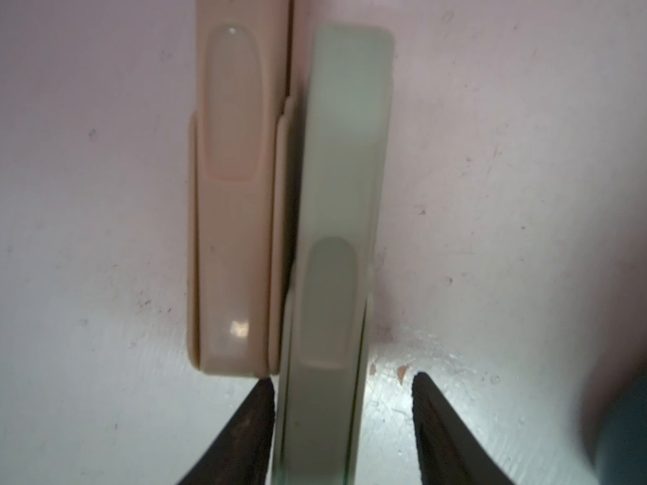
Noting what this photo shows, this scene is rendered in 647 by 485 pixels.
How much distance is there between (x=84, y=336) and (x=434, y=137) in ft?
0.52

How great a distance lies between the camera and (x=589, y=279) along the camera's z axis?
0.10 metres

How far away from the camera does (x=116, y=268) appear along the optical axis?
0.367 feet

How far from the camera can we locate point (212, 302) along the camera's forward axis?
78 millimetres

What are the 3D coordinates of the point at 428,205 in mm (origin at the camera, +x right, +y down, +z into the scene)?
(41, -13, 102)

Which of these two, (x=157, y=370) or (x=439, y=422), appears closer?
(x=439, y=422)

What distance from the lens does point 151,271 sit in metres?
0.11

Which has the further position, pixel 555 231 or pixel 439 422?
pixel 555 231

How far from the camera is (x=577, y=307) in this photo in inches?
4.12

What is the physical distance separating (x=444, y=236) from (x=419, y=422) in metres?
0.06

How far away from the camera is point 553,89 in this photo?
9.5 cm

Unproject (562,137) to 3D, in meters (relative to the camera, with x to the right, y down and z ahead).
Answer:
(0.090, -0.037, 0.096)

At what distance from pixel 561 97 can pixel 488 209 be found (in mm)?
46

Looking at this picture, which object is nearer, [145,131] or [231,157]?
[231,157]

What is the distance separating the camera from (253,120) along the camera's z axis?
70mm

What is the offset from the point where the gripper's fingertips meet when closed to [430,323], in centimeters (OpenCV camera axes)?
(3.8, -1.8, 1.3)

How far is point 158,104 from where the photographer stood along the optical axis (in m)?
0.10

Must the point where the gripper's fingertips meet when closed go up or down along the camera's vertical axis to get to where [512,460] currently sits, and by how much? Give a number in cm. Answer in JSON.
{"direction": "down", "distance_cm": 4.1}

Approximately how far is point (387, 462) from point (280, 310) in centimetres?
9.1

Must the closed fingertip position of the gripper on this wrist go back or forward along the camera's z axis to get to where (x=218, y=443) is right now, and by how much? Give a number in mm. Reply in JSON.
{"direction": "back", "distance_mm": 29}

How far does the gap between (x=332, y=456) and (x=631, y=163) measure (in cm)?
14.6

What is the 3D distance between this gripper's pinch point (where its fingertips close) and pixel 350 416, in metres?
0.01

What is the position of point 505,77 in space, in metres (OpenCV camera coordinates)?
(0.067, -0.057, 0.095)

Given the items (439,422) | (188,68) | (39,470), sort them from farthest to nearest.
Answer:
1. (39,470)
2. (188,68)
3. (439,422)

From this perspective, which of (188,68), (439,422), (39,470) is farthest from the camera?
(39,470)

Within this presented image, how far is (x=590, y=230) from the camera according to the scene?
0.10 metres

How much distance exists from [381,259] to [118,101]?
11.2 centimetres
